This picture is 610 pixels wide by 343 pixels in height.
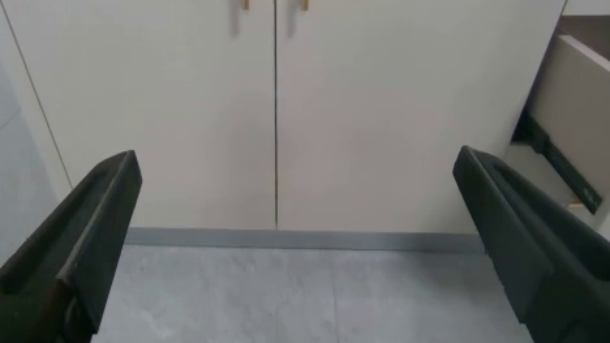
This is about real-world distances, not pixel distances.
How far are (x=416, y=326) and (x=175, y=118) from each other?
0.64m

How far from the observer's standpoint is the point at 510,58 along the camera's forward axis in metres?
0.69

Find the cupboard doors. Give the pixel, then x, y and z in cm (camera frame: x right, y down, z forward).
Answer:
[270, 72], at (-5.6, -15.8, 68.1)

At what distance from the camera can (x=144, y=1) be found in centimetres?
59.9

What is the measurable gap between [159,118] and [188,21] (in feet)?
0.60

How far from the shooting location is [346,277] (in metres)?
0.98

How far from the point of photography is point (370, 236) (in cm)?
102.5

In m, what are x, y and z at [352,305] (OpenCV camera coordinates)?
(0.101, 0.289, 0.924)

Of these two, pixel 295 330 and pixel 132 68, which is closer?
pixel 132 68

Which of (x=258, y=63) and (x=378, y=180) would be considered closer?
(x=258, y=63)

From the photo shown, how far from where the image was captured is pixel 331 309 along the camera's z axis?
0.92m

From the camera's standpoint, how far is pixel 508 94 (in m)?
0.73

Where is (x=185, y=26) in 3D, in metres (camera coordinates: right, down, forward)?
(-0.178, -0.216, 0.625)

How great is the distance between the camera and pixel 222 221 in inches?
35.04

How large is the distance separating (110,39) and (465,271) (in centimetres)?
86.8

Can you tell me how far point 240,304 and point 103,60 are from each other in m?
0.56

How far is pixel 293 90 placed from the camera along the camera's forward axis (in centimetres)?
70.4

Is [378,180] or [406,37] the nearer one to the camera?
[406,37]
